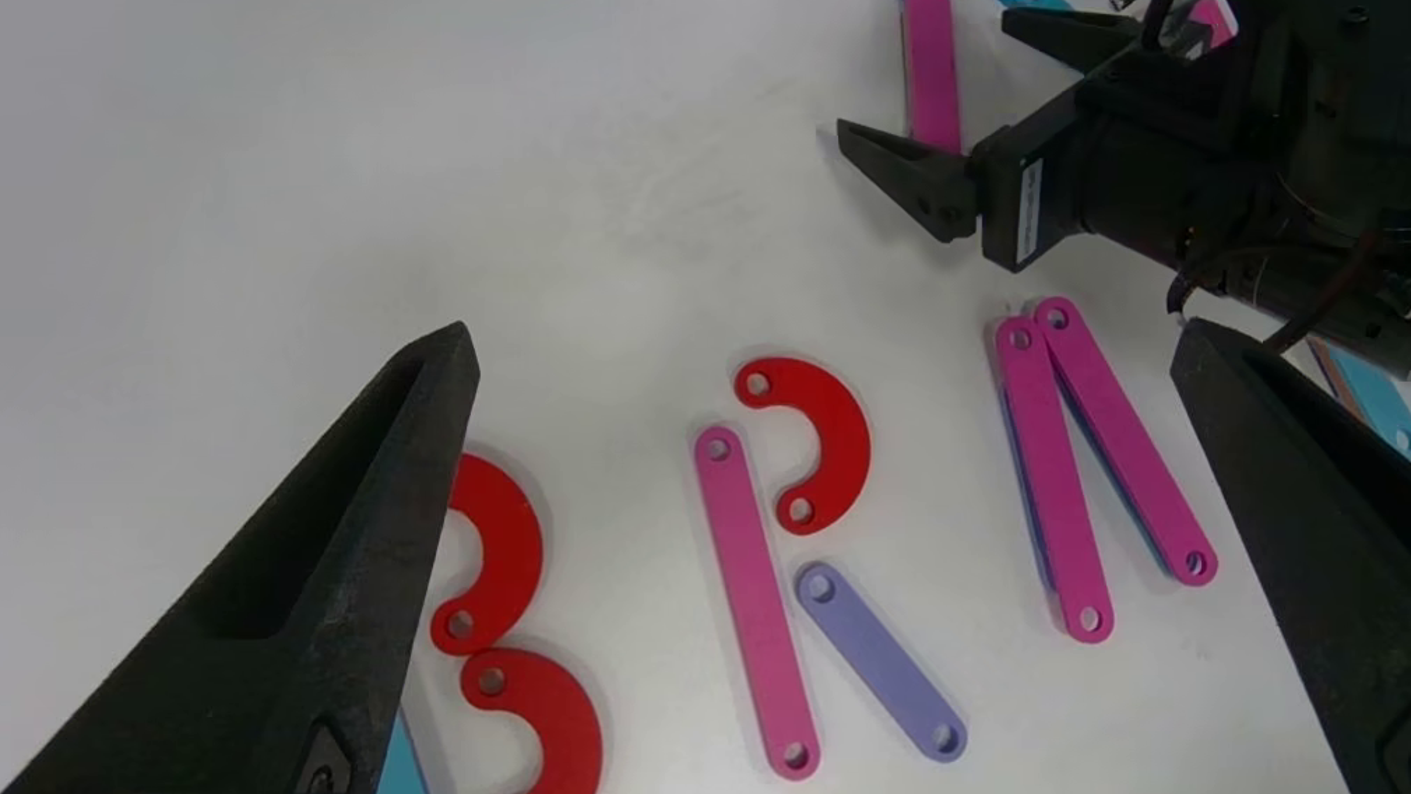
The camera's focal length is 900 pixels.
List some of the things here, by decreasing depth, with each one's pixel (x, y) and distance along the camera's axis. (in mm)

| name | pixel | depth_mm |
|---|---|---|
| red curved piece | [809, 506] | 343 |
| purple plastic strip | [851, 625] | 332 |
| red curved piece | [507, 526] | 314 |

